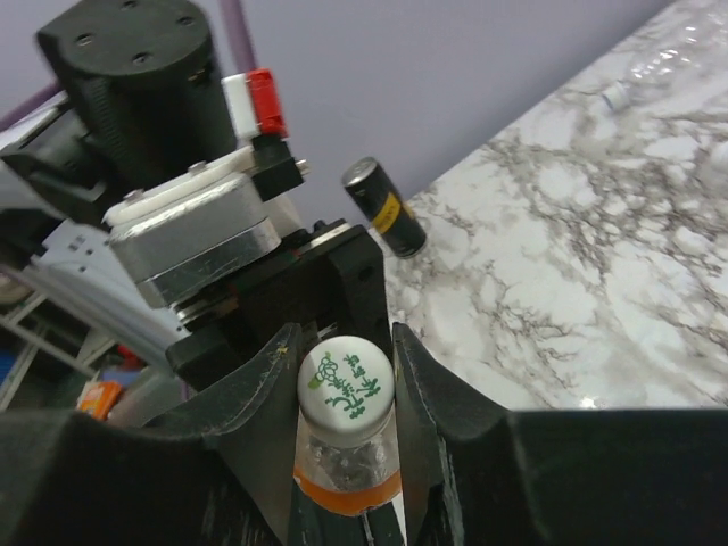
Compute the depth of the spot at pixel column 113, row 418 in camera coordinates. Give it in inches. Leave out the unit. 32.9
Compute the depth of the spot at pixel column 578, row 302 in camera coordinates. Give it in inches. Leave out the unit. 17.3
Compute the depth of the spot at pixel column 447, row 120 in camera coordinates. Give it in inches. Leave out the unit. 28.8
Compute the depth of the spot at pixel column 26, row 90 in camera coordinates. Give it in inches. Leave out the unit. 22.2
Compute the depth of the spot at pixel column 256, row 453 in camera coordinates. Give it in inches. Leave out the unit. 2.6
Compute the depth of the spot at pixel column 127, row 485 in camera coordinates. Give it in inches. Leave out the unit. 1.5
